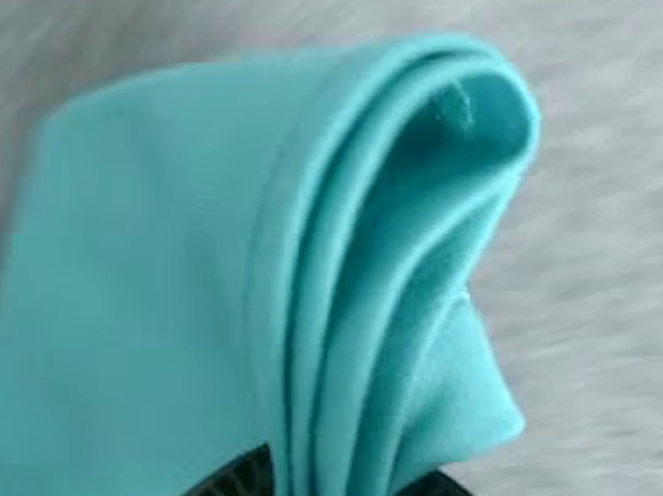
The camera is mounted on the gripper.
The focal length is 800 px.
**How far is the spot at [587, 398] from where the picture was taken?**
approx. 224 millimeters

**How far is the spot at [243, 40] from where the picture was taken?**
approx. 253 millimeters

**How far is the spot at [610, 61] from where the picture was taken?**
approx. 239 millimeters

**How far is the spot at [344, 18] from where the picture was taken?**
approx. 250 millimeters

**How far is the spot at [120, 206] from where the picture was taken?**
approx. 200 millimeters

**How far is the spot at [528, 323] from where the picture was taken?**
approx. 229 millimeters

